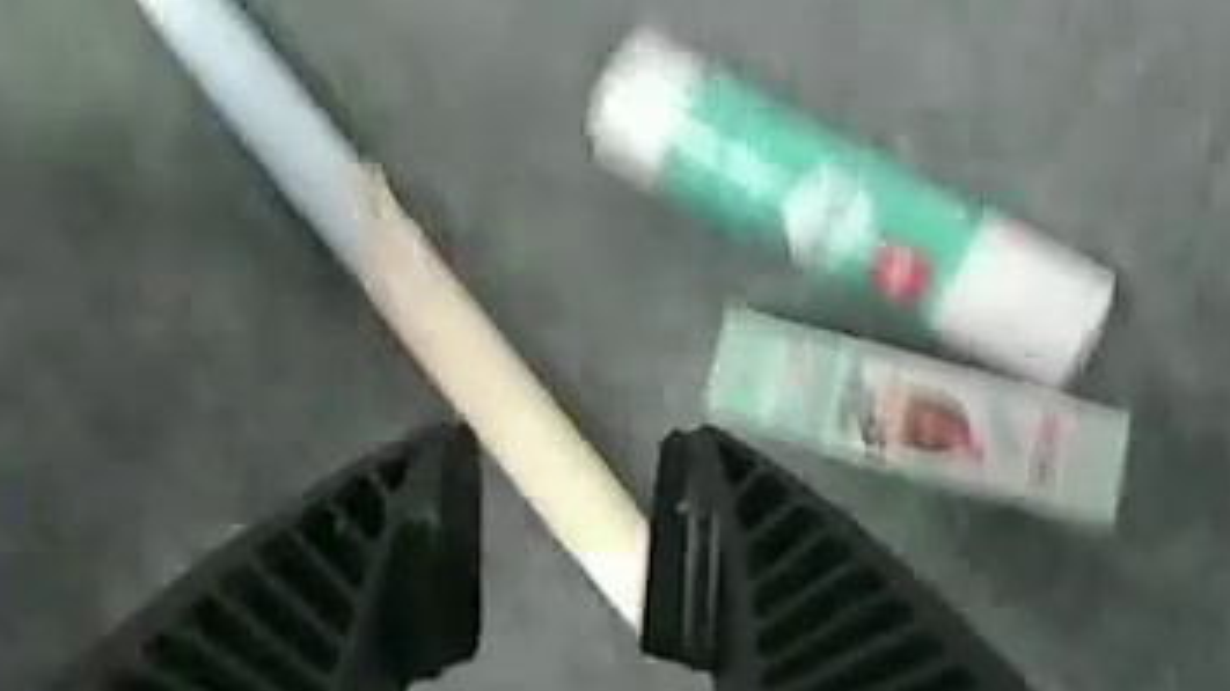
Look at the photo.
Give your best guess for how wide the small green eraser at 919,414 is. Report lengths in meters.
About 0.017m
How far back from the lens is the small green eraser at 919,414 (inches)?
About 8.9in
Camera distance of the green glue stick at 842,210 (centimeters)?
About 23.5cm
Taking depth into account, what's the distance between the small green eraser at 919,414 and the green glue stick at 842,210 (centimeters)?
About 3.3cm
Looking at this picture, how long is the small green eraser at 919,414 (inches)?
About 2.3in
